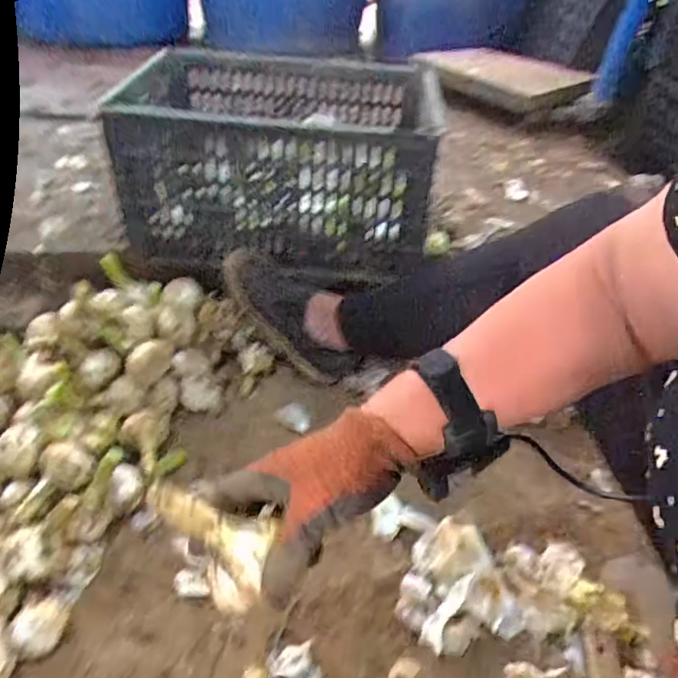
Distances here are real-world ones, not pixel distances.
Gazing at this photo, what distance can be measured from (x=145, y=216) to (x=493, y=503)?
0.581 meters

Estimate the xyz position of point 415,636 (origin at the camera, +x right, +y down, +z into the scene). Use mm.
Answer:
(74, 287, 531)

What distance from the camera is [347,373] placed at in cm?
76.7

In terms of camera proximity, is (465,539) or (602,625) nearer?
(602,625)

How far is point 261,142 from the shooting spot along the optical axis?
26.32 inches

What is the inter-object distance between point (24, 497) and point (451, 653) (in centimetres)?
44.5

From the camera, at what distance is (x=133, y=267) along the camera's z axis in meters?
0.804

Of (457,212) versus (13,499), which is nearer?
(13,499)

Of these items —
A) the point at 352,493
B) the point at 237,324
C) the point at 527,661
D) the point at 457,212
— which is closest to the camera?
the point at 352,493

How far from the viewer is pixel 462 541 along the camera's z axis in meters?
0.588

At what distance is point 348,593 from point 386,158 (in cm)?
50.5

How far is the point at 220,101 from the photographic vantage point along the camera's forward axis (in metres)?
0.851

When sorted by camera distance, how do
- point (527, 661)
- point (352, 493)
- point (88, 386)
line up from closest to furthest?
point (352, 493), point (527, 661), point (88, 386)

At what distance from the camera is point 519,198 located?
3.564ft

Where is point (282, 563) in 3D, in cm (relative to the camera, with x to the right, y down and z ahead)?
(-3.2, 12.9, 31.6)

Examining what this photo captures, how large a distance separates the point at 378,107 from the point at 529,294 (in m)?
0.618

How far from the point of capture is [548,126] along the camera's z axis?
1345 mm

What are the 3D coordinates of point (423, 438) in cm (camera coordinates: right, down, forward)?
(5.3, 6.2, 34.3)

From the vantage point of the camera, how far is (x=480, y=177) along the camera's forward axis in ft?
3.796

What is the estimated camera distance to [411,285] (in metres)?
0.833

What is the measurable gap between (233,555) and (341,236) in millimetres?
529

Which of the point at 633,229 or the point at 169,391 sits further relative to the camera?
the point at 169,391

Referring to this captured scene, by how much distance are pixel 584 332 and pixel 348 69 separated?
2.269 ft
